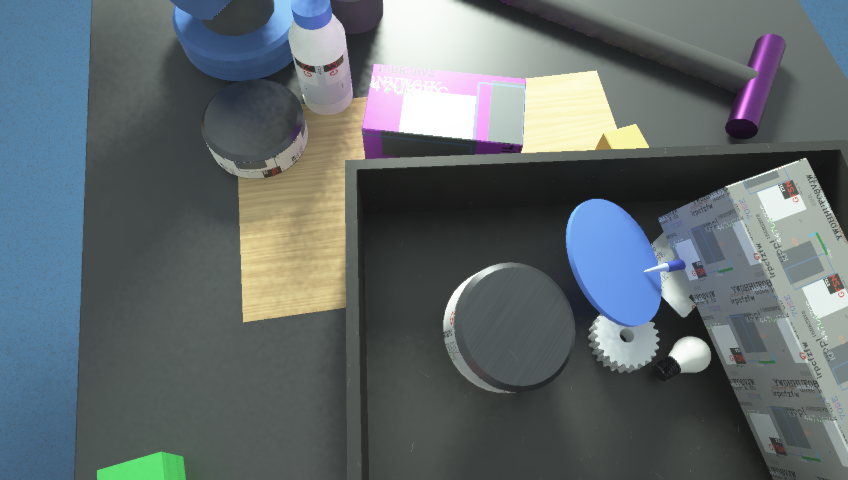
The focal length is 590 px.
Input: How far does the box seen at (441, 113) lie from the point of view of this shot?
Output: About 18.0 inches from the camera.
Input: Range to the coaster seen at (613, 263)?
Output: About 16.1 inches.
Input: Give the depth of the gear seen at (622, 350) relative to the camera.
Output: That's 17.0 inches.
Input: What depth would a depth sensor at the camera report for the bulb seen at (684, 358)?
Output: It's about 16.7 inches away.
